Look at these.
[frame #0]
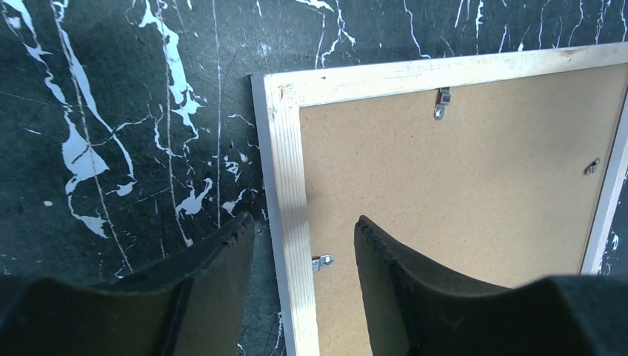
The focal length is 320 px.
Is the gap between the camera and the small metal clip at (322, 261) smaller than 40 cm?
Yes.

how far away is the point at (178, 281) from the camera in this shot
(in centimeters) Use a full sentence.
In this image, the depth of the point at (178, 281) is roughly 7.0 cm.

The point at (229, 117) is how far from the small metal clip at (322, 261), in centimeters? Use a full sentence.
The 3D distance between the small metal clip at (322, 261) and the point at (229, 117) comes to 9.6 cm.

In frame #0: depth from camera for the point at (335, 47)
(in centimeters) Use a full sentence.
The depth of the point at (335, 47) is 16.3 cm.

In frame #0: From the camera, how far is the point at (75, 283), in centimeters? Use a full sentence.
The point at (75, 283) has a depth from the camera of 14.3 cm.

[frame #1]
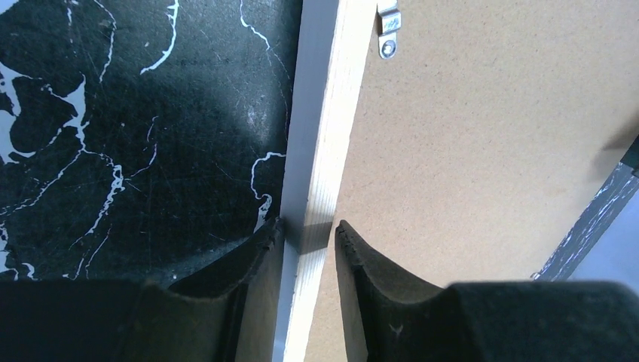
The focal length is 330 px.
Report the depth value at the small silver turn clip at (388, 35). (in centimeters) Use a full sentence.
The small silver turn clip at (388, 35) is at a depth of 11.8 cm.

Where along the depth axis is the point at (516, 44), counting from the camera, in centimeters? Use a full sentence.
In this image, the depth of the point at (516, 44) is roughly 15.7 cm.

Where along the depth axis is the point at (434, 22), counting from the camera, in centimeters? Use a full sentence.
In this image, the depth of the point at (434, 22) is roughly 12.5 cm.

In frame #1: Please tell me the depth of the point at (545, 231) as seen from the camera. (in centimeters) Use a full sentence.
The distance from the camera to the point at (545, 231) is 34.1 cm.

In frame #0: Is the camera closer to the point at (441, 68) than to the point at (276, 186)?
No.

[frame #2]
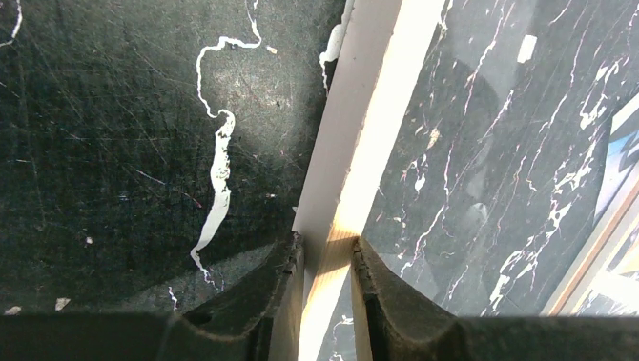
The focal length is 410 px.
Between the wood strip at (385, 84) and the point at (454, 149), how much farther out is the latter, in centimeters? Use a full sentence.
Subtracting the depth of the wood strip at (385, 84) from that of the point at (454, 149) gives 6.7 cm.

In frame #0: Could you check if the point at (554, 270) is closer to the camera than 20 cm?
No.

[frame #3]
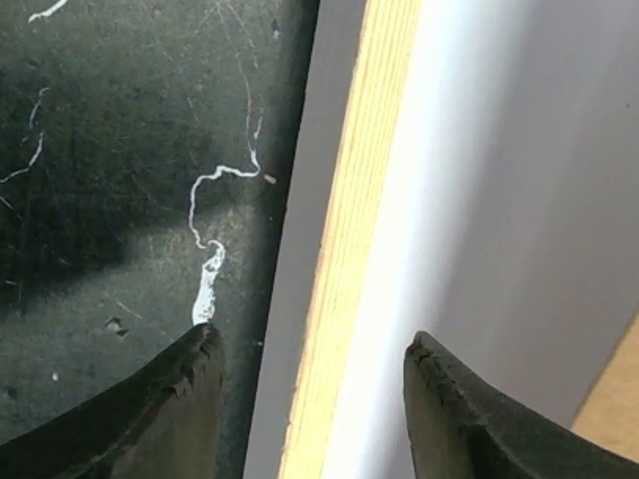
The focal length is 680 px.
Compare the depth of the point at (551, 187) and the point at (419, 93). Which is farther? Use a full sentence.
Measured from the camera, the farther of the point at (551, 187) and the point at (419, 93) is the point at (551, 187).

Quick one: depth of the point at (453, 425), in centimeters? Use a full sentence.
The camera sees the point at (453, 425) at a depth of 9.3 cm.

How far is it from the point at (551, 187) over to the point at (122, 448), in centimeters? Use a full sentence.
The segment joining the point at (551, 187) and the point at (122, 448) has a length of 17.2 cm.

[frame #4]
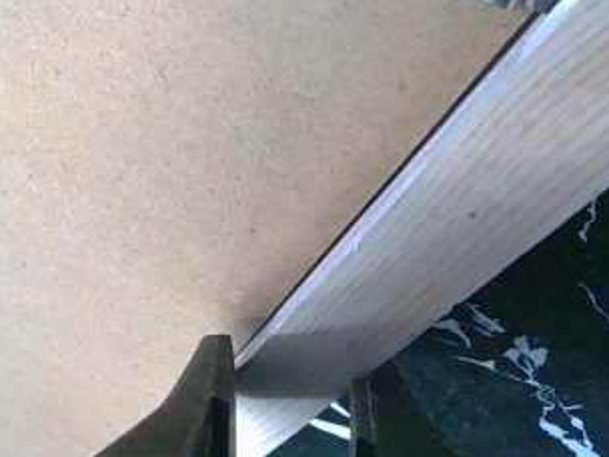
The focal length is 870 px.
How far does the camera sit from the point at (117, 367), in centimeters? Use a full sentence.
The range from the camera to the point at (117, 367) is 19.7 cm.

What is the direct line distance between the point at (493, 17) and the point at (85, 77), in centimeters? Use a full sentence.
The distance from the point at (493, 17) to the point at (85, 77) is 6.4 cm.

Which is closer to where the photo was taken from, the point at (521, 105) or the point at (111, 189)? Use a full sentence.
Of the point at (521, 105) and the point at (111, 189), the lower depth value goes to the point at (521, 105).

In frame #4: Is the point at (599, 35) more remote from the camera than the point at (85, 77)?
No.

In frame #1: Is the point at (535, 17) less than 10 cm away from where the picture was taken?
No.

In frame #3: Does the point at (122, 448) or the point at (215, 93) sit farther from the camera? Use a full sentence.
Between the point at (122, 448) and the point at (215, 93), the more distant from the lens is the point at (215, 93).

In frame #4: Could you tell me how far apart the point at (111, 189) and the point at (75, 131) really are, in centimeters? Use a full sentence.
From the point at (111, 189) to the point at (75, 131) it is 1.2 cm.

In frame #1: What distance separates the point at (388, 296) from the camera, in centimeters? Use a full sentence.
The point at (388, 296) has a depth from the camera of 6.0 cm.

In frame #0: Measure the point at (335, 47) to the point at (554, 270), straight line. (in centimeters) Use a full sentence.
A string stretched from the point at (335, 47) to the point at (554, 270) would measure 31.2 cm.

